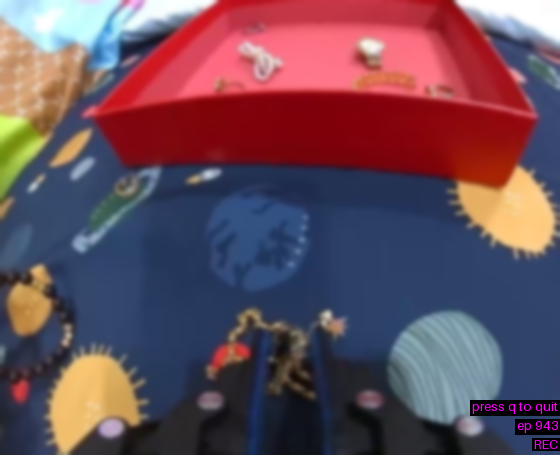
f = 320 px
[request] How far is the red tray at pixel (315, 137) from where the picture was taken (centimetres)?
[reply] about 15.7 centimeters
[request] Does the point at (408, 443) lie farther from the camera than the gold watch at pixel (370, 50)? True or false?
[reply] false
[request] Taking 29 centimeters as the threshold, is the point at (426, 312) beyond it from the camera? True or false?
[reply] false
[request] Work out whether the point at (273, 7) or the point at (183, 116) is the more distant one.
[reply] the point at (273, 7)
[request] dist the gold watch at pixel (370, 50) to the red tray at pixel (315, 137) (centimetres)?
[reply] about 13.7 centimeters
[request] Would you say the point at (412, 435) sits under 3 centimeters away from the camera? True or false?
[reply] false
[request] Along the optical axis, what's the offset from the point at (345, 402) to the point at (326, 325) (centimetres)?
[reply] about 5.4 centimeters
